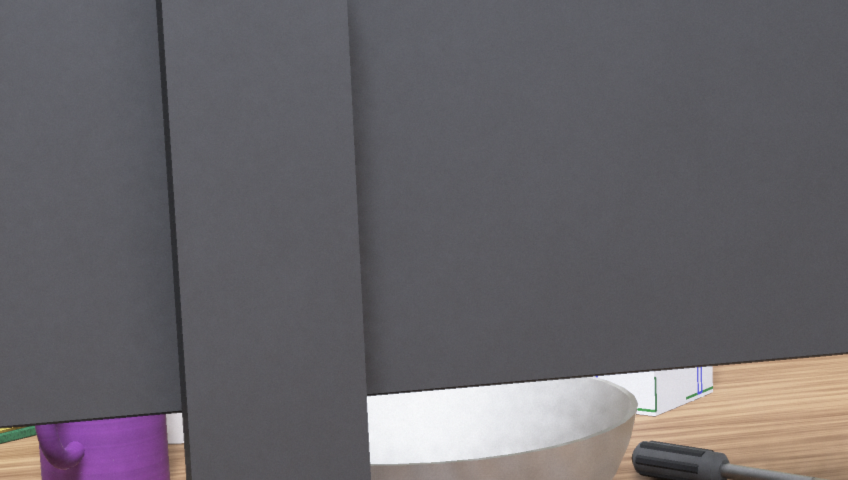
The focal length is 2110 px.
**I'm checking: the screwdriver located at (697, 464) further than 48 cm from the camera? Format: JSON**
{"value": true}

**Could you estimate how far point (289, 93) is from the camera? [centimeters] Format: JSON**
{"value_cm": 63}

**What depth would a depth sensor at the camera report for point (514, 463)? [centimeters] Format: JSON**
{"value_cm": 85}

**What's the distance to point (736, 374) from the camera position? [centimeters] Format: JSON**
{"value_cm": 129}

**Please report the distance between the lens and point (733, 305). [centimeters] Format: JSON**
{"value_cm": 70}

